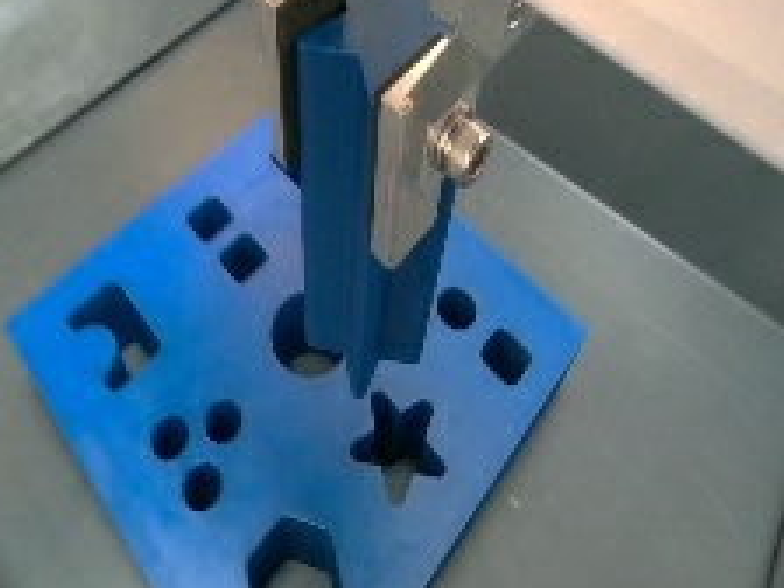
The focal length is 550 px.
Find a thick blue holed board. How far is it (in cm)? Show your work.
Pixel: (162, 358)
Edges: (52, 283), (452, 542)
Size in pixels = √((452 − 52)² + (542 − 283)²) = 477 px
Physical size ≈ 23.8 cm
Depth = focal length × physical size ÷ size in pixels = 550 × 23.8 ÷ 477 = 27.4 cm
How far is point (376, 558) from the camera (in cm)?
24.3
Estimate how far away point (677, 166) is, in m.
0.367
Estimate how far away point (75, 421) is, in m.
0.271
